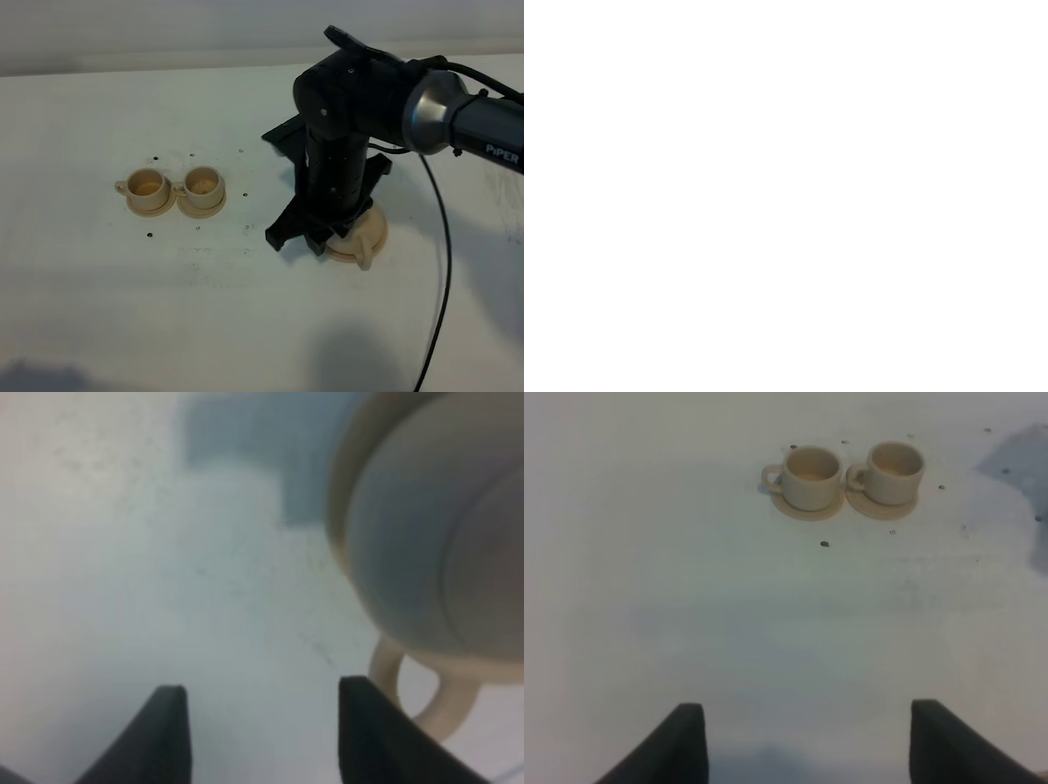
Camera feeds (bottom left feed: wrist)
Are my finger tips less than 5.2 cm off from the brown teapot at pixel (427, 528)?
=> no
